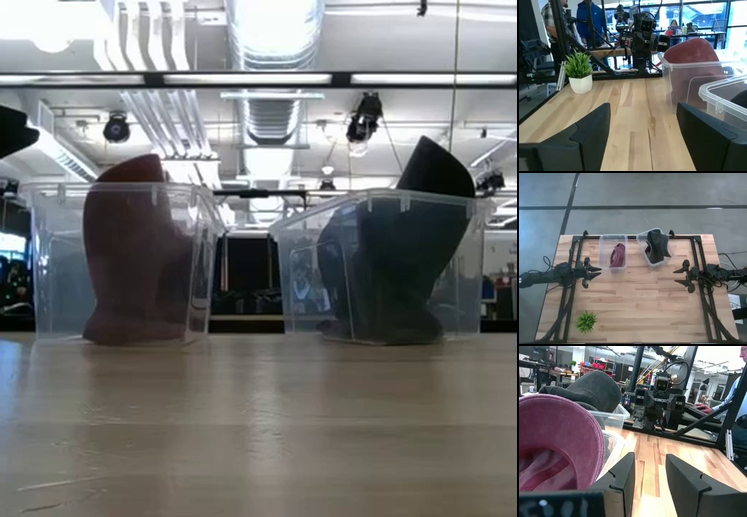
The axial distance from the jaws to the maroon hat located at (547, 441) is 9.5 cm.
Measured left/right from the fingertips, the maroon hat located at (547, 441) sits 13.4 cm left.
